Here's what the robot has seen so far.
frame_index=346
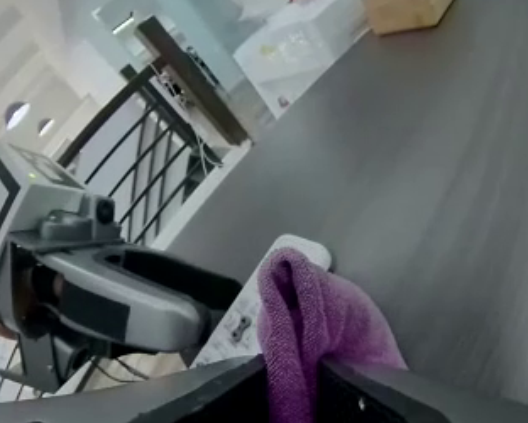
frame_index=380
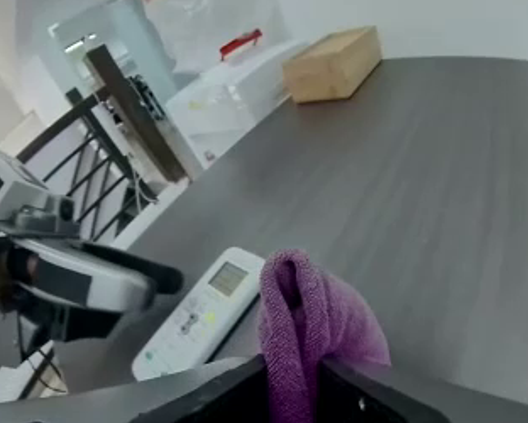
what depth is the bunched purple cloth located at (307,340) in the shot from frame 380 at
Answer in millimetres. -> 94 millimetres.
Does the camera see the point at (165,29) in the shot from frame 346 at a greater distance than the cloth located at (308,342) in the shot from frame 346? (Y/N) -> Y.
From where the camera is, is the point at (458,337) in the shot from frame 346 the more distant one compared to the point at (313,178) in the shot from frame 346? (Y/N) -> N.
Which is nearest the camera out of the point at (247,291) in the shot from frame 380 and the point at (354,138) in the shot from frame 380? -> The point at (247,291) in the shot from frame 380.
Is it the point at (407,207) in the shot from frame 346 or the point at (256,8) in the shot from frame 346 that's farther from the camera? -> The point at (256,8) in the shot from frame 346.
